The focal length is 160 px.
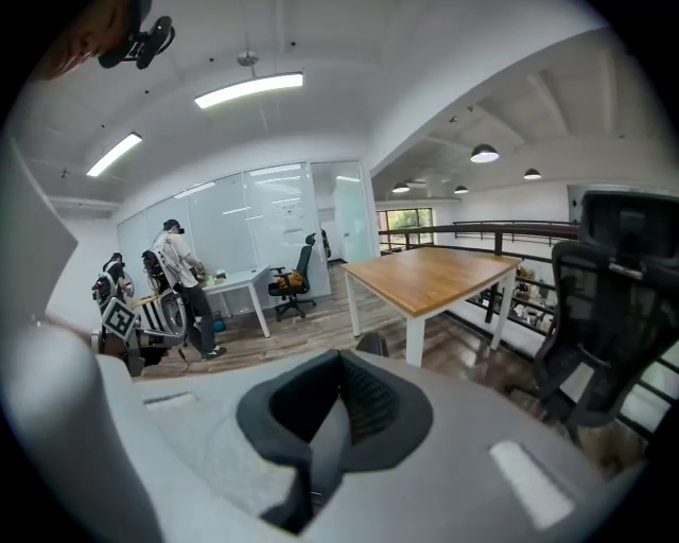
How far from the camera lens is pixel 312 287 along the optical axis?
9.427 feet

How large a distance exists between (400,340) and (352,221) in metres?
2.642

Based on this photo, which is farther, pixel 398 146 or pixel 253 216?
pixel 253 216

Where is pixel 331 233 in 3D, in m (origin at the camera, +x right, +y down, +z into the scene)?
(-0.260, -0.932, 3.967)

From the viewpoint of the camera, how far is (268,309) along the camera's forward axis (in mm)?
2672

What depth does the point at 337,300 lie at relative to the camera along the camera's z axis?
2.643 m

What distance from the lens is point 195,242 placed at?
219.8 cm

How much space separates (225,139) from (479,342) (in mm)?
4584

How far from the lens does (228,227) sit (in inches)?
91.21

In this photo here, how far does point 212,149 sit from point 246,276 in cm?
252.2

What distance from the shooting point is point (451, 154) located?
4.062 m

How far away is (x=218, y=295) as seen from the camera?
239.4cm

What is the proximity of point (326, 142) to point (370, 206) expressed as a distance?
4.829 feet

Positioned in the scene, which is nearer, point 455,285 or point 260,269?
point 455,285

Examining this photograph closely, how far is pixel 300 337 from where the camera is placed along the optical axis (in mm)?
1735

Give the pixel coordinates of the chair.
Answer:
(371, 345)

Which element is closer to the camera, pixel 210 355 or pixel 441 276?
pixel 441 276

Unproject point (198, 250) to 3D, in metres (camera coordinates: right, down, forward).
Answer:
(-2.497, -0.348, 2.236)
